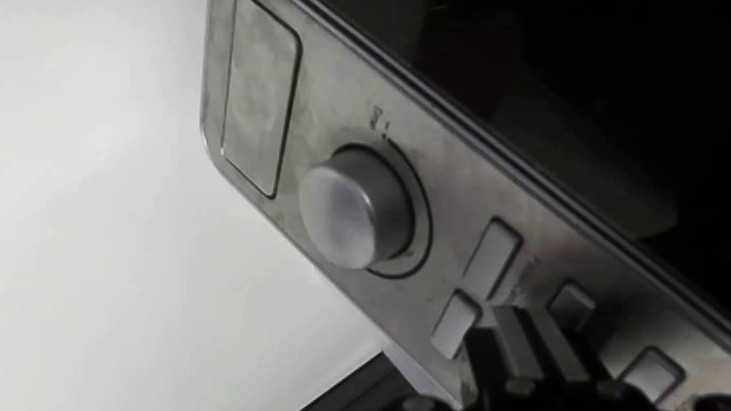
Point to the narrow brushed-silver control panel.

(460, 186)

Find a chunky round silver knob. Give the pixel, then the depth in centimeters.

(353, 207), 20 cm

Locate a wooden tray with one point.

I can't tell, because I don't see any wooden tray.

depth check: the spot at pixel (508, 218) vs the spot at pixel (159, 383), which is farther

The spot at pixel (159, 383), by depth.

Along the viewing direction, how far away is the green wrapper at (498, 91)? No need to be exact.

There isn't a green wrapper in this view.

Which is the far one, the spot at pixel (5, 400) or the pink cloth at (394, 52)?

I don't see any pink cloth in this image.

